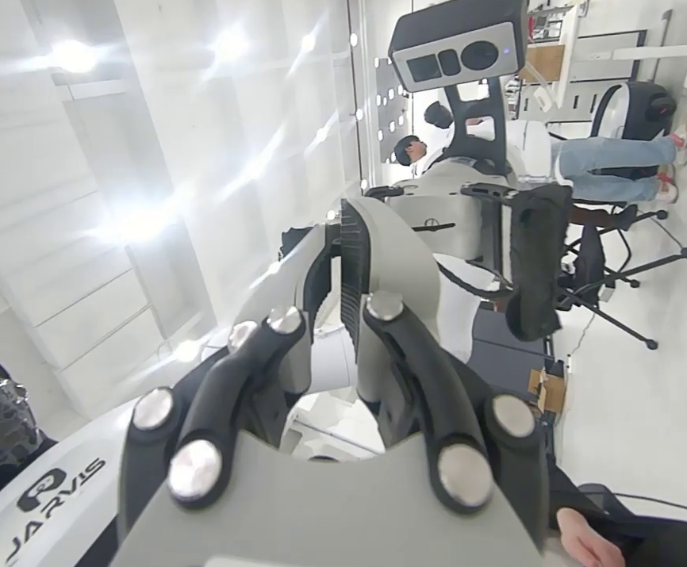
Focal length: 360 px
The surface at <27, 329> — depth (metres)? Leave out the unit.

3.31

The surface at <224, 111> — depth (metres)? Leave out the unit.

4.18

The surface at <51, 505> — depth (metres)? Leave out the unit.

0.31

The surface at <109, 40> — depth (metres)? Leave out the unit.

3.18

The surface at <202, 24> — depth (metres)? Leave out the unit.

3.68

